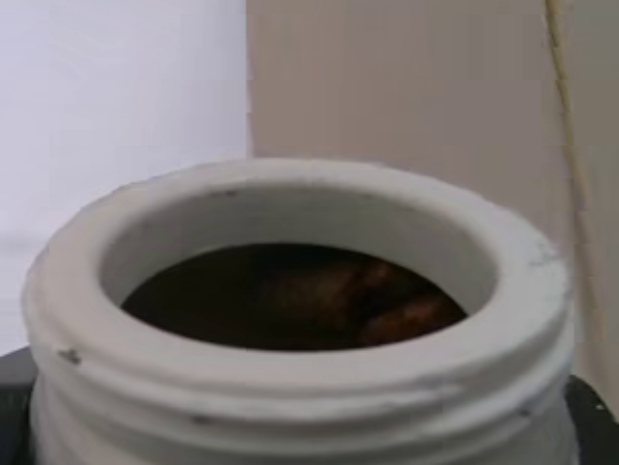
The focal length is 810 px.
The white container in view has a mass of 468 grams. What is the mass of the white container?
468 grams
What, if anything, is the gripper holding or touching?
The dark parts at the lower edges appear to be on either side of a white, round-mouthed container.
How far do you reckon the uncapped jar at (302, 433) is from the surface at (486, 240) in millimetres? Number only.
25
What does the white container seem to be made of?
Ceramic or plastic
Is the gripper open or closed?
Open, around an object
